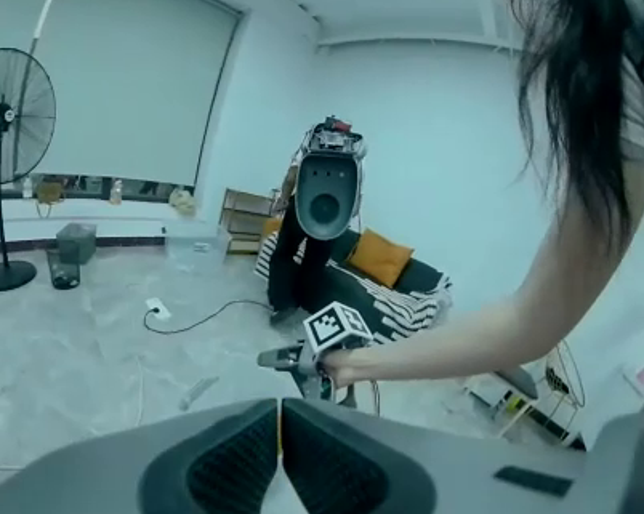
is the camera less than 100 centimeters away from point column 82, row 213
no
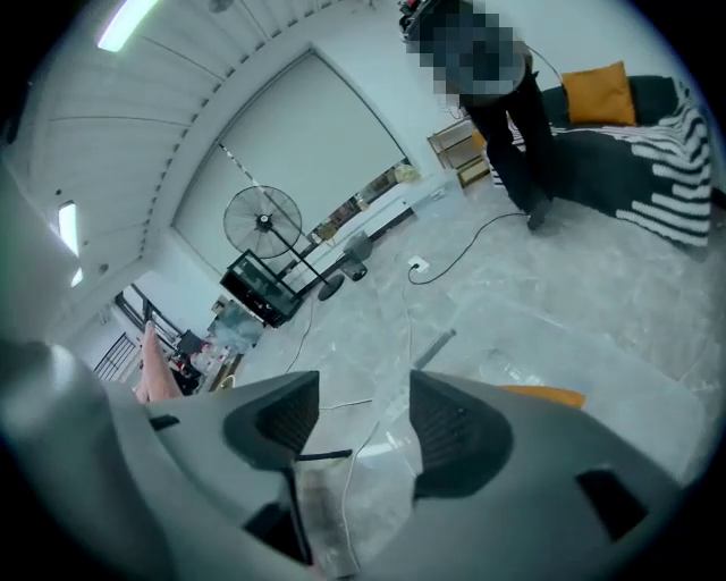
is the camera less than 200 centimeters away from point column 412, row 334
yes
